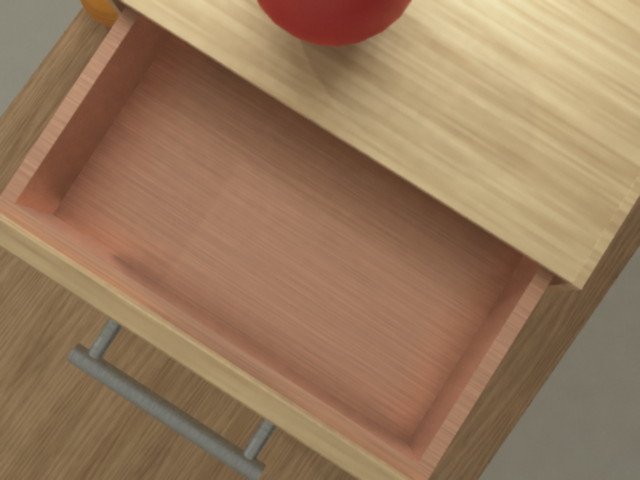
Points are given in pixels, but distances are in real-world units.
The distance of the spot at pixel 448,39 from the spot at pixel 371,193 is about 4.2 inches.
Between the spot at pixel 593,88 and the spot at pixel 331,205, the one that comes first in depth is the spot at pixel 593,88.
The image puts the spot at pixel 371,193 at a depth of 19.1 inches.
The spot at pixel 165,70 lies at a distance from the spot at pixel 557,129 of about 8.7 inches.
The image puts the spot at pixel 557,129 at a depth of 16.0 inches.
